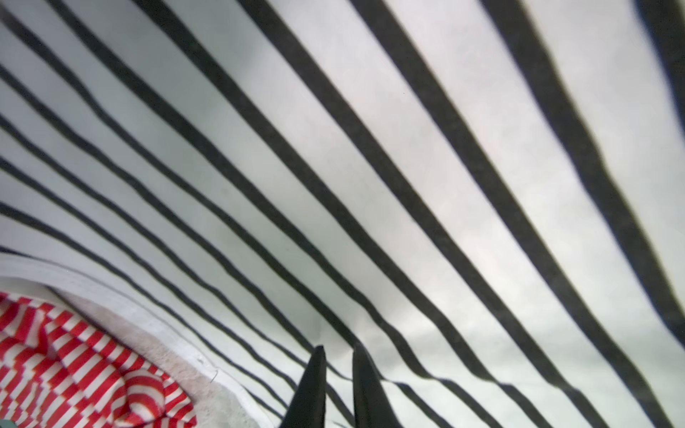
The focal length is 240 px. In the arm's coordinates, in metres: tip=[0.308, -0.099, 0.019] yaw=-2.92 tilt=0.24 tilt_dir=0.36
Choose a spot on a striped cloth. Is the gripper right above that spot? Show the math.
Striped cloth: pixel (400, 176)
Going straight down, the gripper lands at: (342, 331)
Offset right in the image ≈ 0.016 m
Offset up in the image ≈ 0.067 m
Image right, in the arm's axes = (cos(yaw), sin(yaw)) = (cos(-2.92), sin(-2.92)) = (-0.976, -0.220)
Image up, in the arm's axes = (-sin(yaw), cos(yaw)) = (0.220, -0.976)
Move = offset right × image right + offset up × image up = 0.016 × (-0.976, -0.220) + 0.067 × (0.220, -0.976) = (-0.001, -0.069) m
New position = tip + move = (0.308, -0.099) + (-0.001, -0.069) = (0.307, -0.168) m
Length of the move = √((-0.001)² + (-0.069)²) = 0.069 m
Lined up (within 0.02 m)? 0.069 ≥ 0.02, so no
